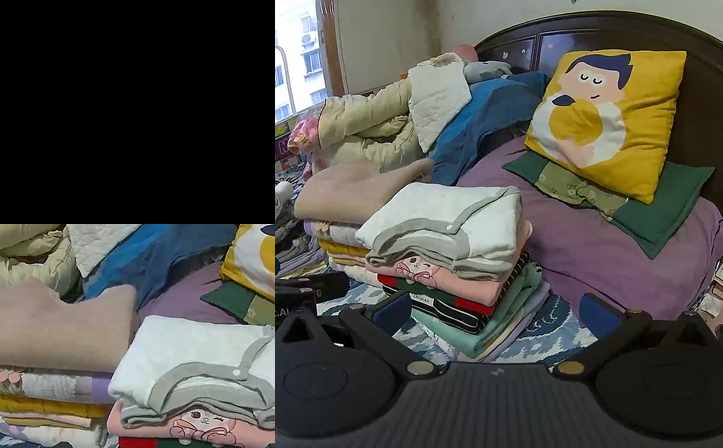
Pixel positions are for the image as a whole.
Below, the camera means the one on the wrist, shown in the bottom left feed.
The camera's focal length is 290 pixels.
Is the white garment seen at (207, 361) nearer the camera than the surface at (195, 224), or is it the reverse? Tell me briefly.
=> Looks like the white garment seen at (207, 361).
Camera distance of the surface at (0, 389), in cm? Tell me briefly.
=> Maybe 34.9 cm.
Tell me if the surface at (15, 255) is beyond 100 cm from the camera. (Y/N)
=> N
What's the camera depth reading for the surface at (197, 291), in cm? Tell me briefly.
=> I'd estimate 64.5 cm.
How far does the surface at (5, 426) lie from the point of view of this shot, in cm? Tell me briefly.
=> Maybe 42.7 cm.
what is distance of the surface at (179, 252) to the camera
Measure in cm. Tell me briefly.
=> Around 64.9 cm.
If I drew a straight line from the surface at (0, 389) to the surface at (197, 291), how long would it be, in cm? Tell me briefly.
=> approx 46.0 cm
